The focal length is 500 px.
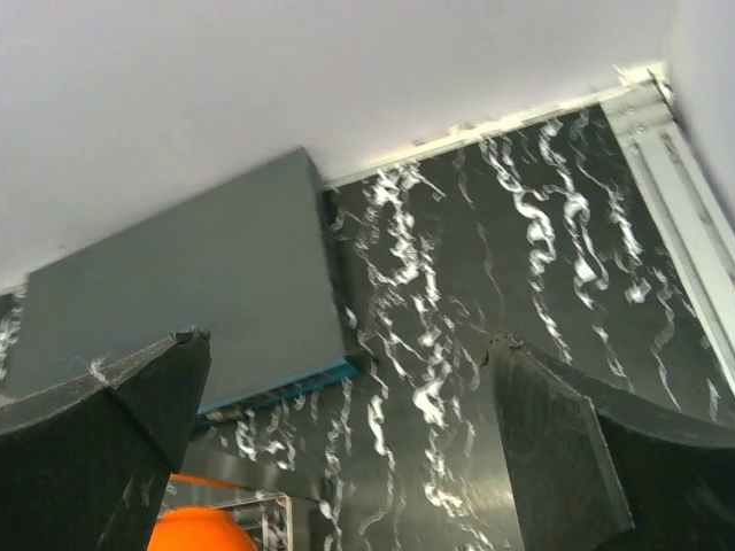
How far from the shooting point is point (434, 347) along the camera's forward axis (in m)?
0.480

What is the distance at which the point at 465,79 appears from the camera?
1.786 feet

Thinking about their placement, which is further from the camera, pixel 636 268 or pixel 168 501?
pixel 168 501

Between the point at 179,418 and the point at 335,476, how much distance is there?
363 mm

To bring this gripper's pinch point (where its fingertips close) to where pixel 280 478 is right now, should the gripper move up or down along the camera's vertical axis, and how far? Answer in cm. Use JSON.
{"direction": "down", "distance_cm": 14.1}

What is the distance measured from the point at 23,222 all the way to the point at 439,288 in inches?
22.91

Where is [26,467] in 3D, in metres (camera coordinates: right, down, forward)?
(-0.049, 0.027, 0.070)

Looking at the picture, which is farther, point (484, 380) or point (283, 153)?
point (283, 153)

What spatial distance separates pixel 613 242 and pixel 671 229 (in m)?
0.051

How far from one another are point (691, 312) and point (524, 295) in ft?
0.451

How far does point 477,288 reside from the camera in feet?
1.615

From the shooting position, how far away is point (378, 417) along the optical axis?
46.8 centimetres

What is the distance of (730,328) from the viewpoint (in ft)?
1.310

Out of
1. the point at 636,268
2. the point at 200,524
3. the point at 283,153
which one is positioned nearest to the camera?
the point at 200,524

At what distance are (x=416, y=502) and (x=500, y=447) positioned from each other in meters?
0.086

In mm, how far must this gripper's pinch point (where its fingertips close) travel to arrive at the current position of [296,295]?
371

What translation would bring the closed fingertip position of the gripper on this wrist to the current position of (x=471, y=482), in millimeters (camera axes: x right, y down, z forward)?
(94, 154, 264)

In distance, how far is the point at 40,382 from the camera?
593mm

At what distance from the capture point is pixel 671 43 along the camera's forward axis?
1.664 feet

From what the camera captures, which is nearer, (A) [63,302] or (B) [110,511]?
(B) [110,511]

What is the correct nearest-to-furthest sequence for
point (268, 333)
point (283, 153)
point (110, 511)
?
point (110, 511) < point (268, 333) < point (283, 153)

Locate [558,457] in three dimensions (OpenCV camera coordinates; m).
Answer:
(0.037, 0.035, 0.094)

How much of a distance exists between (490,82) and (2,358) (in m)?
0.754

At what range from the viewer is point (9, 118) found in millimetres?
547

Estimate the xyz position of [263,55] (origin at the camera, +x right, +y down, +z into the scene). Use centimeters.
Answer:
(-10.6, -22.4, 50.8)

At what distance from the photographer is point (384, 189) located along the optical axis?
595 mm

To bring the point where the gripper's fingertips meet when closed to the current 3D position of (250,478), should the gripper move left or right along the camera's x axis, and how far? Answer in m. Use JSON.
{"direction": "left", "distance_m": 0.078}
